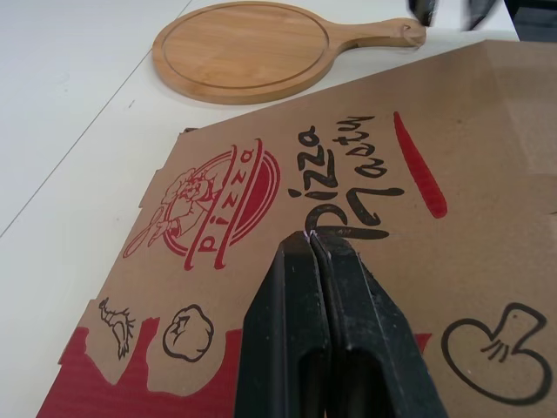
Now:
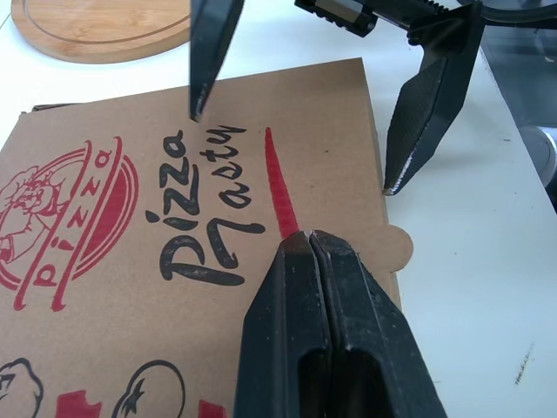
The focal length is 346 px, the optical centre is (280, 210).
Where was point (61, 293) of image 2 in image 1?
[221, 255]
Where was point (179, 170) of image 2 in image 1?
[315, 155]
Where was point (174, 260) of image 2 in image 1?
[318, 224]
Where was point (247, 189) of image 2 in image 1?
[382, 162]
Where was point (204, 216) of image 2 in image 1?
[343, 187]
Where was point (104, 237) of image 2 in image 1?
[253, 212]
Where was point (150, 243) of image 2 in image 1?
[295, 212]
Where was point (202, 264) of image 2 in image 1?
[345, 224]
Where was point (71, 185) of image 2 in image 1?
[222, 178]
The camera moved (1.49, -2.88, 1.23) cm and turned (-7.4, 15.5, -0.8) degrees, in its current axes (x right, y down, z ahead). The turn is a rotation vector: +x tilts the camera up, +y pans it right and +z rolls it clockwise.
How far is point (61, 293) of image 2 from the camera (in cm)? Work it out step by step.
Match in image 1: (221, 255)
Lens distortion: small
With the camera's turn undone = (221, 255) rotated by (7.4, -15.5, 0.8) degrees = (118, 210)
Disparity in y = 210 - 293 = -83 px
Pixels from centre = 210 - 210 = 0 px
Depth = (focal length * move down - pixels from centre * move ahead) / disparity = (346 * (-2.88) - 0 * 1.23) / (-83) = (-996.48 - 0) / (-83) = -996.48 / (-83) = 12.0 cm
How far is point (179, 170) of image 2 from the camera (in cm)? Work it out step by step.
Match in image 1: (315, 155)
Lens distortion: small
With the camera's turn undone = (315, 155) rotated by (7.4, -15.5, 0.8) degrees = (221, 107)
Disparity in y = 107 - 170 = -63 px
Pixels from centre = 107 - 210 = -103 px
Depth = (focal length * move down - pixels from centre * move ahead) / disparity = (346 * (-2.88) - (-103) * 1.23) / (-63) = (-996.48 - (-126.69)) / (-63) = -869.79 / (-63) = 13.8 cm
